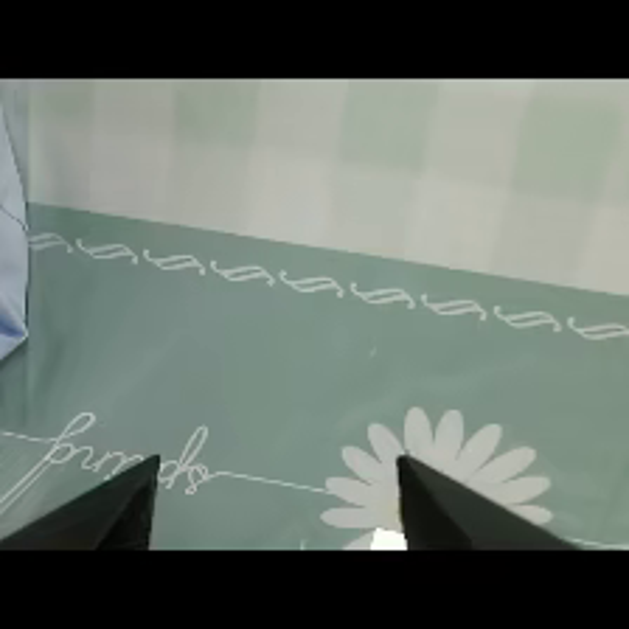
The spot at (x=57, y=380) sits 14.1 in from the camera.
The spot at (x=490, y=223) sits 11.9 in from the camera.
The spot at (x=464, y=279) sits 12.3 in from the camera.
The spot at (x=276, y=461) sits 14.0 in from the camera.
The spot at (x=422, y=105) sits 11.5 in from the camera.
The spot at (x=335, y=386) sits 13.3 in from the camera.
